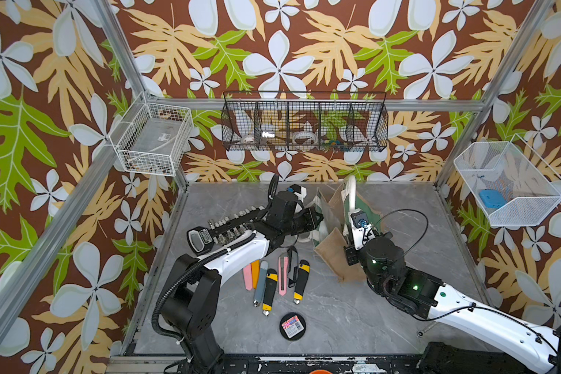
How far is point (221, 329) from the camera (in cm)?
83.3
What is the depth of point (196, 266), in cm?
46.3
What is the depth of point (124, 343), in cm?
85.3
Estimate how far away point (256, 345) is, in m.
0.804
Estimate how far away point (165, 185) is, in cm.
111.5
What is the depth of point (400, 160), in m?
1.168
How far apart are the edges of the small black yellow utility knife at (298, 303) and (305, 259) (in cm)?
14.9
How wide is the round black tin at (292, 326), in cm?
7.8
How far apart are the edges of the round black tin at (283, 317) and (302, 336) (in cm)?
7.8
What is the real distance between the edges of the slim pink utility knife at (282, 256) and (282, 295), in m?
0.137
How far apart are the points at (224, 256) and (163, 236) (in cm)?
69.8
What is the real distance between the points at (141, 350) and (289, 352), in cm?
44.0
